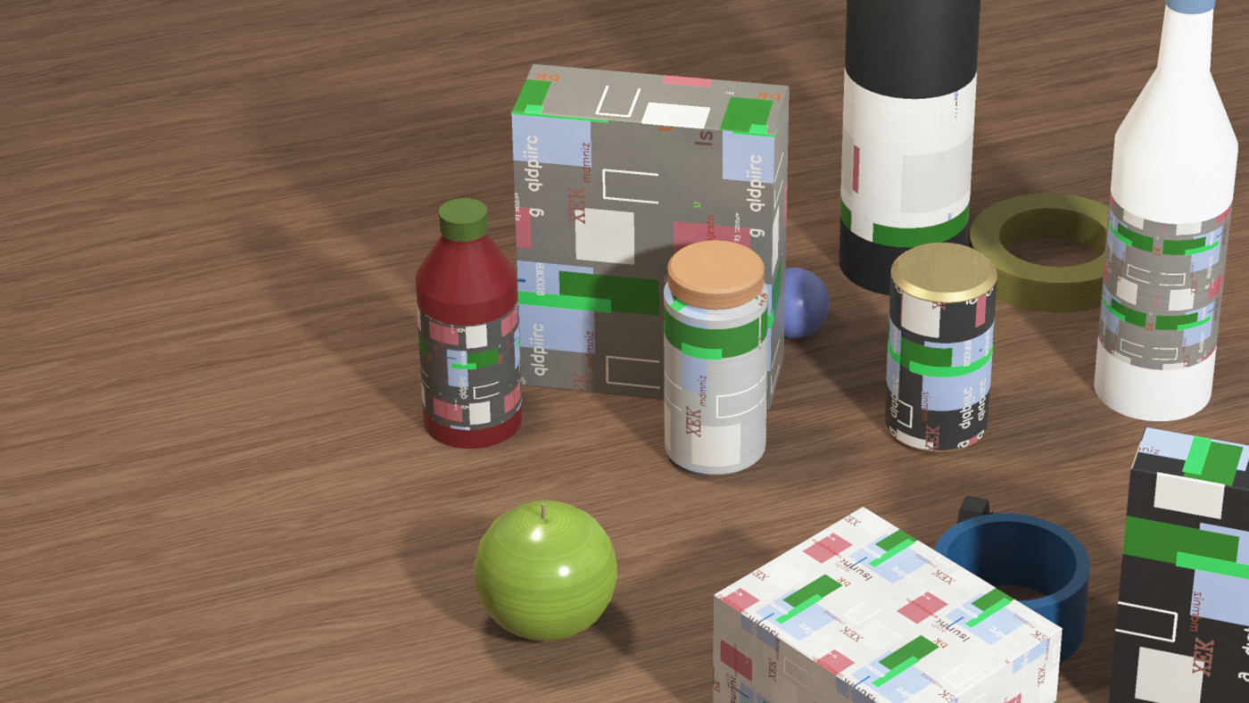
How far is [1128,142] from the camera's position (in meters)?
2.017

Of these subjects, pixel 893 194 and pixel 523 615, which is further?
pixel 893 194

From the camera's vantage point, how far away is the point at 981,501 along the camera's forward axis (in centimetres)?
199.5

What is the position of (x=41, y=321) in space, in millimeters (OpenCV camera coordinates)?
(-396, -20, 2216)

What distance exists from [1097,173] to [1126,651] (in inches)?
23.93

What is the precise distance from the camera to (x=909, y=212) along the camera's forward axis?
2.191 metres

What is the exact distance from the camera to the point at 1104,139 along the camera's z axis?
94.46 inches

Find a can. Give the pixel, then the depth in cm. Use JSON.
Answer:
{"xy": [939, 347], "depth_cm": 202.9}

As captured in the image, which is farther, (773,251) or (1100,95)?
(1100,95)

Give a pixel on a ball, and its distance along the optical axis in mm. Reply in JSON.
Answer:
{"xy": [804, 303], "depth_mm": 2158}

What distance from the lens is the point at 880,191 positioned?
86.10 inches

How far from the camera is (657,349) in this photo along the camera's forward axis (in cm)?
211.0

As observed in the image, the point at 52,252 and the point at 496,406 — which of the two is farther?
the point at 52,252

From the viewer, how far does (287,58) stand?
2514mm

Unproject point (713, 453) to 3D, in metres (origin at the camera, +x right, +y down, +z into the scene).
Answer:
(0.056, 0.064, 2.044)

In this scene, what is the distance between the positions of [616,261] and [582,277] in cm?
2.7

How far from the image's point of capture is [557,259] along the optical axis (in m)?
2.085

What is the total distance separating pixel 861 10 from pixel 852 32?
0.076ft

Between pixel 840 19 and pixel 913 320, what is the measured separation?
58.3 cm
